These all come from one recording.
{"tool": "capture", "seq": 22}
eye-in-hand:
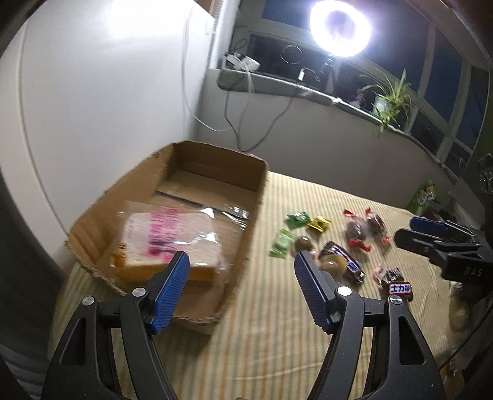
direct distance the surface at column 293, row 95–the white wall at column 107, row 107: 579 mm
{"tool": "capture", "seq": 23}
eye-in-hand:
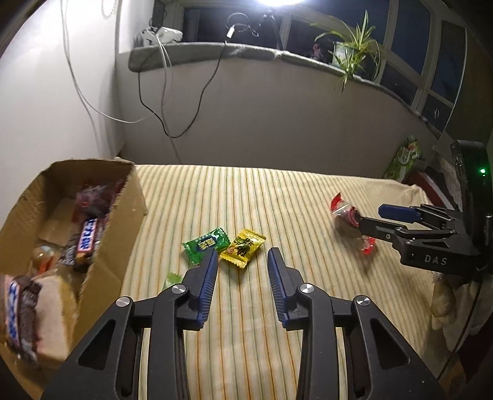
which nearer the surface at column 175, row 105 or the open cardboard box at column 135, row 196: the open cardboard box at column 135, row 196
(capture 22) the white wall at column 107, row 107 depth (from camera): 186 mm
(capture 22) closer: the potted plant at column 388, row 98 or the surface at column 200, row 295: the surface at column 200, row 295
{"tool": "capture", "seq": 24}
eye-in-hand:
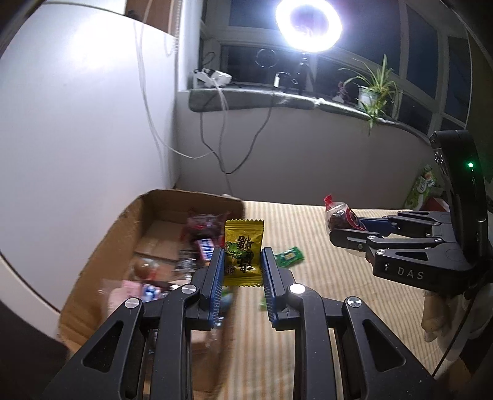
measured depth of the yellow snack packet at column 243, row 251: 120 mm
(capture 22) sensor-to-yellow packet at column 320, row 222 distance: 296 mm
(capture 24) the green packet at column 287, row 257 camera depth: 266 mm
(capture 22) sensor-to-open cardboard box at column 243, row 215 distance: 280 mm
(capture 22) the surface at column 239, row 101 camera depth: 597 mm
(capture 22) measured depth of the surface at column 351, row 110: 565 mm
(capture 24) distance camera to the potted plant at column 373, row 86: 498 mm
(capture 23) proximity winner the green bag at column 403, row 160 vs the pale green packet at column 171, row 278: the pale green packet
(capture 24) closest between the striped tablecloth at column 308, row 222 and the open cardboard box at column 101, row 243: the open cardboard box
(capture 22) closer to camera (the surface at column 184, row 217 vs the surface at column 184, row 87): the surface at column 184, row 217
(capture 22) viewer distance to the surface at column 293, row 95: 565 mm
